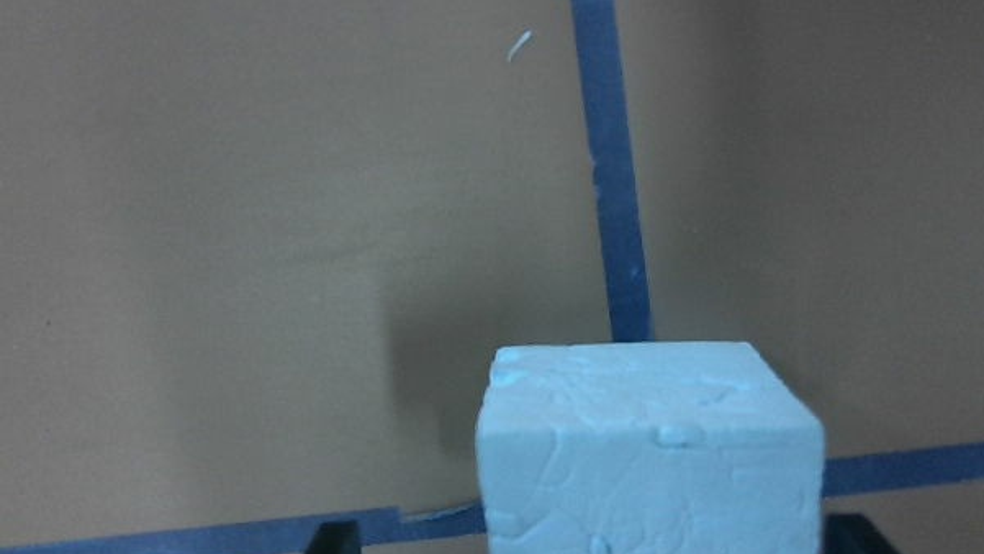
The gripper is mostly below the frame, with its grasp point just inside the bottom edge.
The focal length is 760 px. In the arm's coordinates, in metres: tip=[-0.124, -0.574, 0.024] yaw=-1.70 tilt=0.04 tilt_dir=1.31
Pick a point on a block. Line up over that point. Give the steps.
Block: pixel (652, 471)
Going straight down, the gripper lands at: (587, 534)
Gap right in the image ≈ 0.010 m
Gap up in the image ≈ 0.025 m
Image right, in the arm's axes = (cos(yaw), sin(yaw)) = (cos(-1.70), sin(-1.70)) = (-0.129, -0.992)
Image up, in the arm's axes = (-sin(yaw), cos(yaw)) = (0.992, -0.129)
Move = gap right × image right + gap up × image up = 0.010 × (-0.129, -0.992) + 0.025 × (0.992, -0.129) = (0.024, -0.013) m
Goal = tip + move = (-0.124, -0.574) + (0.024, -0.013) = (-0.100, -0.587) m
Distance to move = √(0.024² + (-0.013)²) = 0.027 m
Lined up to begin with (within 0.02 m)? 0.027 ≥ 0.02, so no
